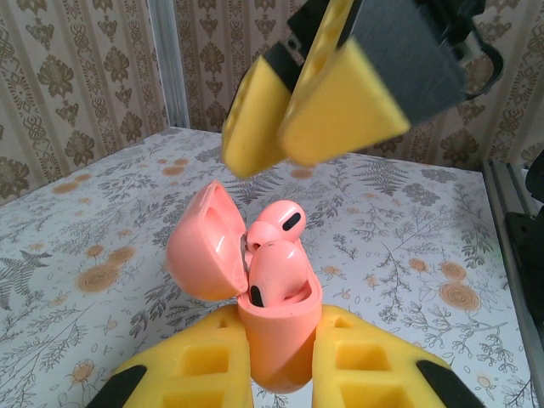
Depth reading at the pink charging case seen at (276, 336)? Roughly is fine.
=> approx. 8cm
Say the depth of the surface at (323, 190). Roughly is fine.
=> approx. 55cm
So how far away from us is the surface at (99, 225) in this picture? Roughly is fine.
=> approx. 47cm
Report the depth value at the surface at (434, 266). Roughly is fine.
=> approx. 39cm
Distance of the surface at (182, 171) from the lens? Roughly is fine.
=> approx. 62cm
